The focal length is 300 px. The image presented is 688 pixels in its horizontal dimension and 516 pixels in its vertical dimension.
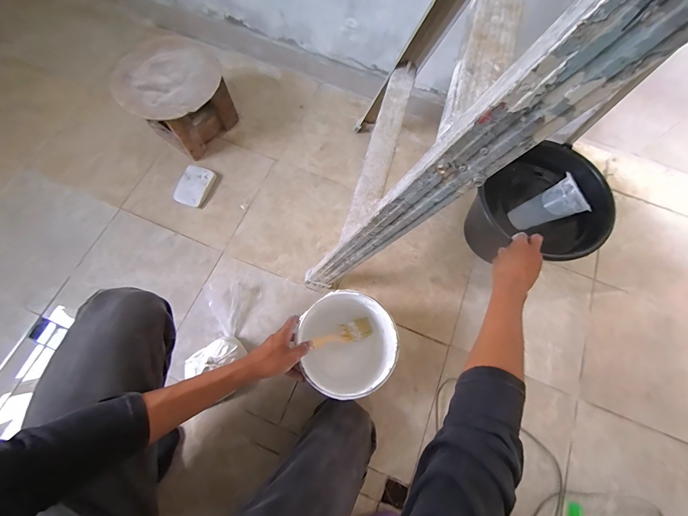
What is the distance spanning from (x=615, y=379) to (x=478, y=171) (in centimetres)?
71.3

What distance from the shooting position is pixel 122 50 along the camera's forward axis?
3.487 feet

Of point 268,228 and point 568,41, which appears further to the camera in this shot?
point 268,228

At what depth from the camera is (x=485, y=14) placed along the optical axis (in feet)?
1.01

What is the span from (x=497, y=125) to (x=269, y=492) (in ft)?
1.87

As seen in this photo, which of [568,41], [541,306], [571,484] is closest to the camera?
[568,41]

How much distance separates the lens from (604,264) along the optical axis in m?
0.78

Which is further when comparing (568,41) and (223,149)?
(223,149)

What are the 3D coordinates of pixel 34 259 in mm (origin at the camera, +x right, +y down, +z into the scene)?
(-750, 4, 737)

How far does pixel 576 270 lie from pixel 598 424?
0.35 metres

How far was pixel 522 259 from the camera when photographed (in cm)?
48.4

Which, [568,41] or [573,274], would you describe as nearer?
[568,41]

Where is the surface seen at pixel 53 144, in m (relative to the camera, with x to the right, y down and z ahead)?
(-0.815, -0.318, 0.854)

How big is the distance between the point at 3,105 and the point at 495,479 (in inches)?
57.66

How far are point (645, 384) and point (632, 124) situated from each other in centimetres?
87.9

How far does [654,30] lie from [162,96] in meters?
0.82

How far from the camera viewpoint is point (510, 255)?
505mm

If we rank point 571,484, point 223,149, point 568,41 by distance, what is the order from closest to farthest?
point 568,41, point 571,484, point 223,149

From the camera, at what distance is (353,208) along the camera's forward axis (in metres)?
0.56

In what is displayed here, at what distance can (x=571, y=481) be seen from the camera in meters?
0.62

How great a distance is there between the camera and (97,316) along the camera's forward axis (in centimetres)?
39.3

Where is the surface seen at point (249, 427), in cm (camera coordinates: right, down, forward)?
(-19.8, 35.4, 63.6)

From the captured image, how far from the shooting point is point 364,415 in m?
0.58
